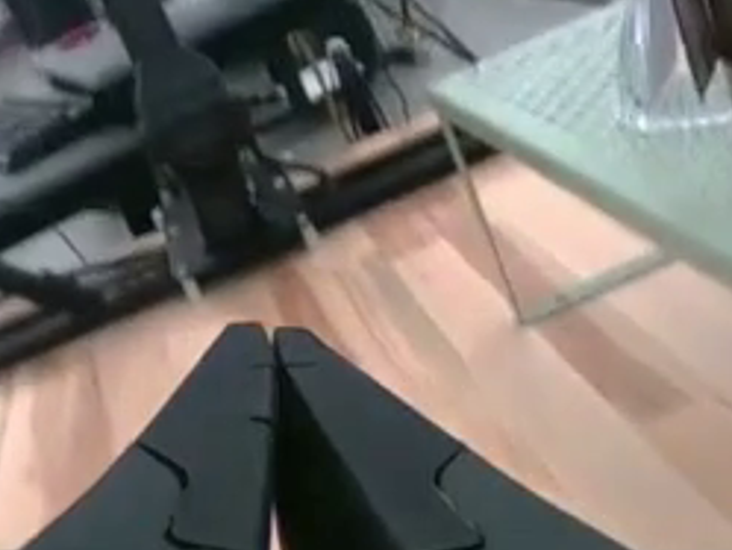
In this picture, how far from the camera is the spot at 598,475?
approx. 45.7 centimetres

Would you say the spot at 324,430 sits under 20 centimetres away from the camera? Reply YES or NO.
YES

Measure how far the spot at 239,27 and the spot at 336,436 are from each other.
approx. 110.6 centimetres

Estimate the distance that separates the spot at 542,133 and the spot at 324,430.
approx. 34.3 centimetres

